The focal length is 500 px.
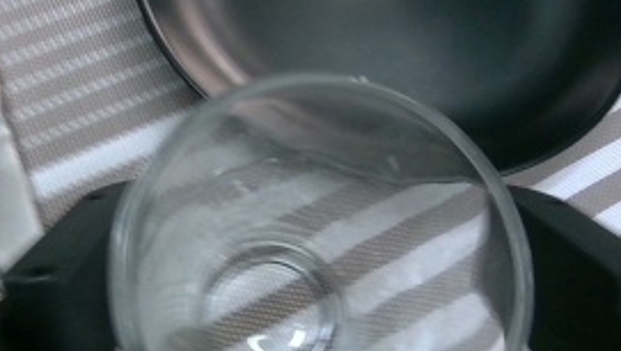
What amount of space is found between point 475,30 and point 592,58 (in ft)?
0.153

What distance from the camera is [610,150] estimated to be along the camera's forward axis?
222 mm

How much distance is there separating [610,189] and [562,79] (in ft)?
0.165

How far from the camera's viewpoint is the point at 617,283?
7.2 cm

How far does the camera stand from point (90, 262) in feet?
0.237

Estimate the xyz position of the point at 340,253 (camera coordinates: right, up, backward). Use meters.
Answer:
(0.010, -0.027, -0.170)

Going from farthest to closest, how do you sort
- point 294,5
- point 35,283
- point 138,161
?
point 294,5
point 138,161
point 35,283

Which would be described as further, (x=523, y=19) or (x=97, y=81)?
(x=523, y=19)

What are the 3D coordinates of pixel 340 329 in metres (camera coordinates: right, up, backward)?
(0.010, -0.052, -0.166)

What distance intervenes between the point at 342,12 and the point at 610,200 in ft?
0.444

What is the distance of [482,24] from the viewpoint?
8.84 inches

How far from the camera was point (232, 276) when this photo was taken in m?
0.167

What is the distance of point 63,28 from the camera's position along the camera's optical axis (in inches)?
7.85

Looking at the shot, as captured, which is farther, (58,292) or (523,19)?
(523,19)

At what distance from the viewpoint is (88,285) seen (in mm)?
71

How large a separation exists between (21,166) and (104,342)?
0.128 meters

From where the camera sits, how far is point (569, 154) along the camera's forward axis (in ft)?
0.714
